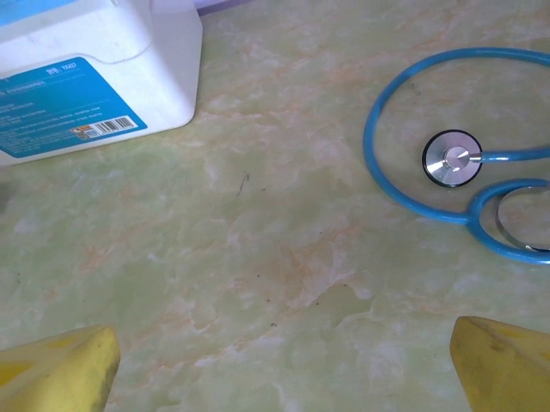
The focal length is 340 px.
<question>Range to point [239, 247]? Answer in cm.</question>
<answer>29.3 cm</answer>
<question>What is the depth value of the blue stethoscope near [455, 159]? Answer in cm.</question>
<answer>25.8 cm</answer>
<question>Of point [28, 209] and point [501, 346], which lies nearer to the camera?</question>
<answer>point [501, 346]</answer>
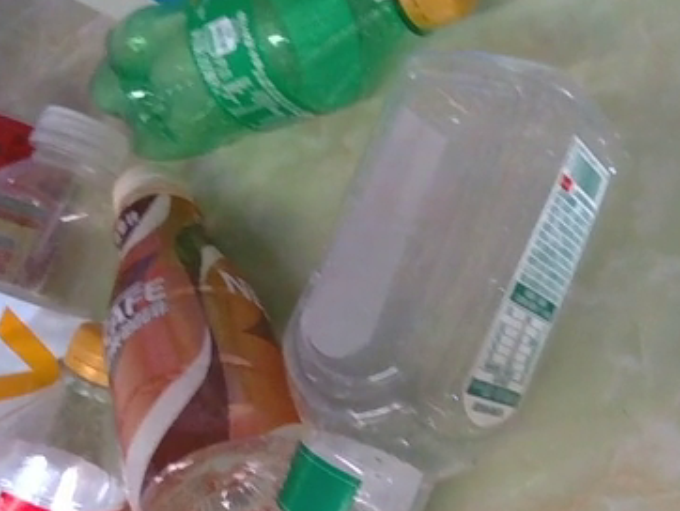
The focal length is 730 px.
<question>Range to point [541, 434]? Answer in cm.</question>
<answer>20.5 cm</answer>
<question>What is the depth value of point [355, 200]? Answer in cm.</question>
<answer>20.2 cm</answer>
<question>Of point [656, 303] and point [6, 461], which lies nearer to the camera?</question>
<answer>point [656, 303]</answer>
